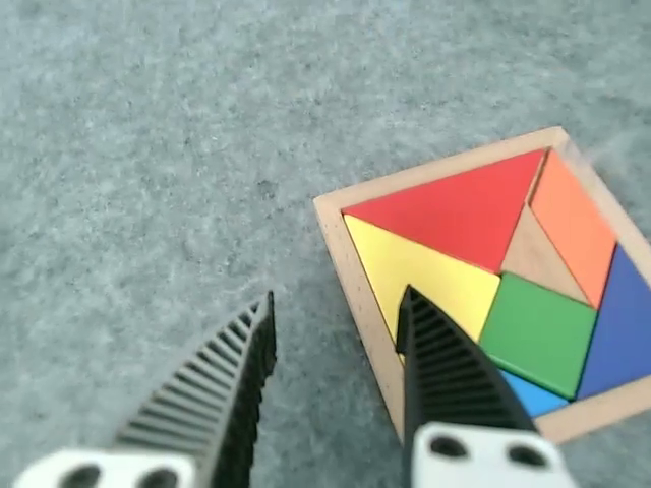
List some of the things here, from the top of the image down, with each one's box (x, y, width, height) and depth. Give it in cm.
- wooden tangram puzzle: [315, 127, 336, 315]; 18.8 cm
- red triangle block: [343, 149, 202, 124]; 19.5 cm
- orange parallelogram block: [531, 150, 85, 158]; 19.1 cm
- yellow triangle block: [344, 216, 155, 126]; 18.7 cm
- blue triangle block: [577, 245, 74, 155]; 16.6 cm
- green square block: [479, 273, 118, 127]; 17.0 cm
- blue triangle block: [501, 370, 67, 47]; 16.1 cm

